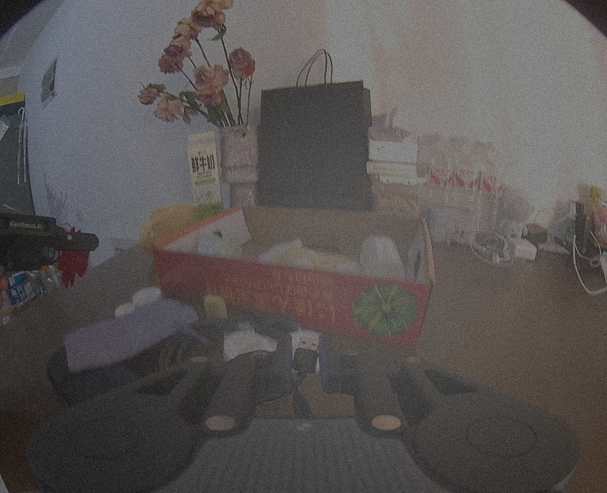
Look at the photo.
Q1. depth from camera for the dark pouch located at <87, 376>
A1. Approx. 17.5 cm

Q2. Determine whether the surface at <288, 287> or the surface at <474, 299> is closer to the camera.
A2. The surface at <288, 287>

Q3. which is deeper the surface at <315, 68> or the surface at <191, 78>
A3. The surface at <191, 78>

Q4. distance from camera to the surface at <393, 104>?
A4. Approx. 56.7 cm

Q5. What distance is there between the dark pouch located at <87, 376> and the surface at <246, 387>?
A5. Approx. 20.5 cm

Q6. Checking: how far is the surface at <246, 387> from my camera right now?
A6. Approx. 7.2 cm

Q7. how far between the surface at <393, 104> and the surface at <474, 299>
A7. Approx. 50.0 cm

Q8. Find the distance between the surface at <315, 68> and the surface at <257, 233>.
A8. Approx. 46.4 cm

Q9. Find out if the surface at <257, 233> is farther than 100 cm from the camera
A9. No

